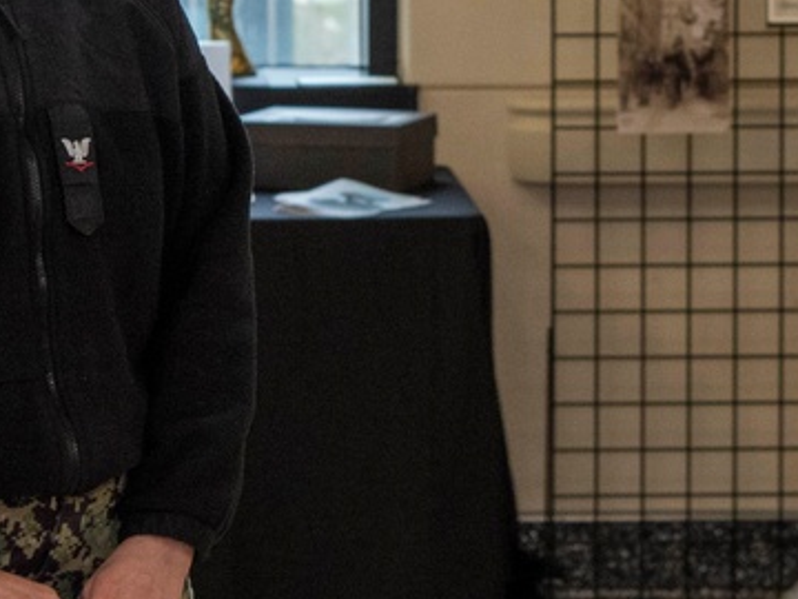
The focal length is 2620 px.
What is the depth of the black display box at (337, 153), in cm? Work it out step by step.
Edges: (249, 149), (435, 150)
True span ~ 31.9 cm
Span in the image = sqrt((435 - 249)**2 + (150 - 149)**2) = 186 px
Distance from the camera = focal length * true span / span in the image = 2620 * 31.9 / 186 = 449.3 cm
